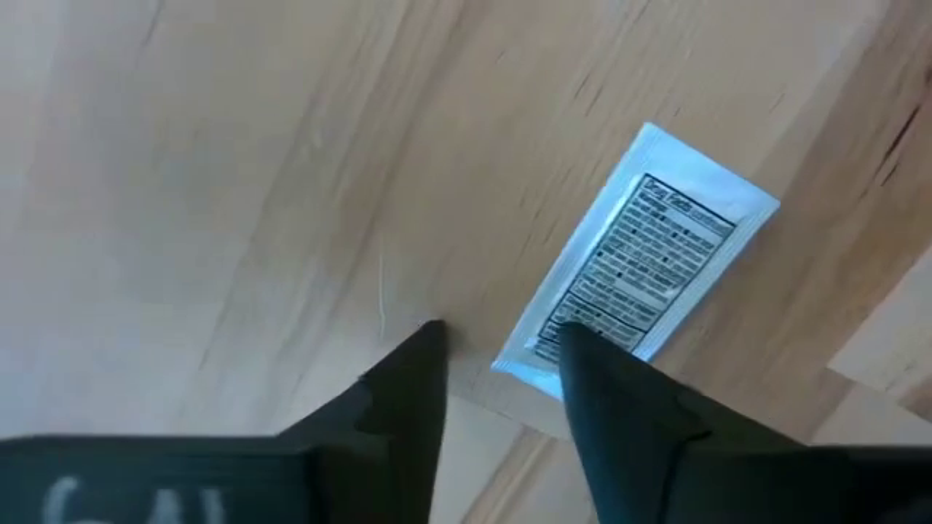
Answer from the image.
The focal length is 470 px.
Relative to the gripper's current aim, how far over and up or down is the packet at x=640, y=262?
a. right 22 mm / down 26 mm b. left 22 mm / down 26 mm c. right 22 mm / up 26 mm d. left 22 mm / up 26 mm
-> c.
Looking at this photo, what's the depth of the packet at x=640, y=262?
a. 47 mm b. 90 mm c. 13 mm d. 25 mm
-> b.
